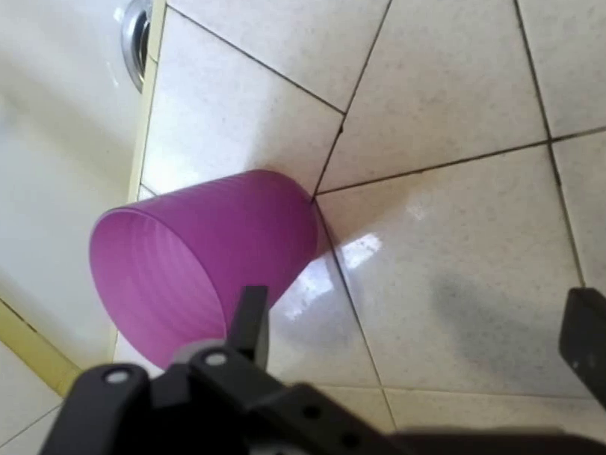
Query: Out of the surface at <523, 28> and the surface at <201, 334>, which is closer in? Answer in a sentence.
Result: I'd say the surface at <523, 28>.
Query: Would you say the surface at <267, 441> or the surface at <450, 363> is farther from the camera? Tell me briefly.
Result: The surface at <450, 363>.
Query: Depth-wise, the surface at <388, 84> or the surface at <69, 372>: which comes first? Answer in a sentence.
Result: The closer one is the surface at <388, 84>.
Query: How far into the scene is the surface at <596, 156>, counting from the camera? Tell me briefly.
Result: Close to 18.6 cm.
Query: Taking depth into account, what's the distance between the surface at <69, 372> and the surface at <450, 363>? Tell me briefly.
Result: Somewhere around 40.2 cm.
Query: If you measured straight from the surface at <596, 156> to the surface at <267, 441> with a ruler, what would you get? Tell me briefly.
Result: Around 15.5 cm.
